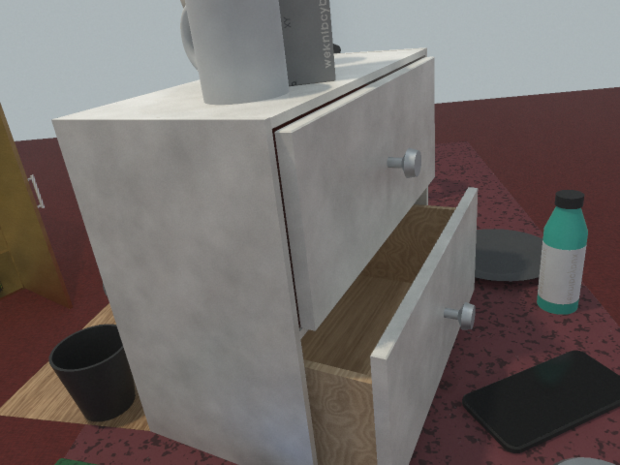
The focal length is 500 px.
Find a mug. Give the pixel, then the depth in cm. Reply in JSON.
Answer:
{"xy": [235, 49], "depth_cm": 34.4}

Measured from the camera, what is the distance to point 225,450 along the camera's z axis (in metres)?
0.464

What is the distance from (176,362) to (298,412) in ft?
0.401

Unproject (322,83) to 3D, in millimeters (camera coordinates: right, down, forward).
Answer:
(10, -122, 408)

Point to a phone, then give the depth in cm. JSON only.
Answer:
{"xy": [544, 400], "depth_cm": 48.5}

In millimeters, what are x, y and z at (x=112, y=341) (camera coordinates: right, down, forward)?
(-224, 124, 564)

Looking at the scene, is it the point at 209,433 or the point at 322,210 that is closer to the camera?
the point at 322,210

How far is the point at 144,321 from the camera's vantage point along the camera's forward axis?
43.6 cm

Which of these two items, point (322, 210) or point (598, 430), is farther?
point (598, 430)

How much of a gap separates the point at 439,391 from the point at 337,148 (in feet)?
0.988

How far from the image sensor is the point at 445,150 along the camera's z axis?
1.309 m

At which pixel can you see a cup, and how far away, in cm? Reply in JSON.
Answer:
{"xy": [98, 382], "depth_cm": 50.4}

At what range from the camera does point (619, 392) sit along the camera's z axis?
484 millimetres

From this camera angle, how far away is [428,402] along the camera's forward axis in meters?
0.483

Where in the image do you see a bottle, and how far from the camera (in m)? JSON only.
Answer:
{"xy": [563, 255], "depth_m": 0.587}

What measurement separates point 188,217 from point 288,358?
0.420 feet

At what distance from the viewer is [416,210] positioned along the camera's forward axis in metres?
0.655

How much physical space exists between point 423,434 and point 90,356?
37.2 centimetres

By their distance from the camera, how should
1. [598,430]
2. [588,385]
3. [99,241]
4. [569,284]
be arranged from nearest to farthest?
[99,241], [598,430], [588,385], [569,284]

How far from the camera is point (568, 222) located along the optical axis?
0.576 metres

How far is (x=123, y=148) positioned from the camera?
14.11 inches
